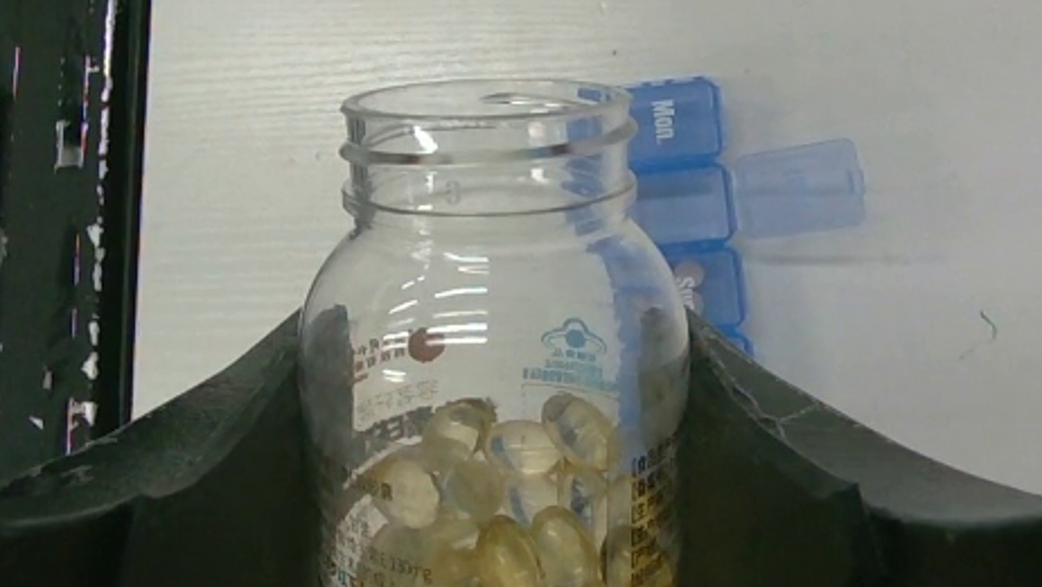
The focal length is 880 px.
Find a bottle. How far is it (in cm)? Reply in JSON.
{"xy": [495, 326], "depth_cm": 9.9}
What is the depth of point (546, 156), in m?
0.10
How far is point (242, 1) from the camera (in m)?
0.34
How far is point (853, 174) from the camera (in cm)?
27.4
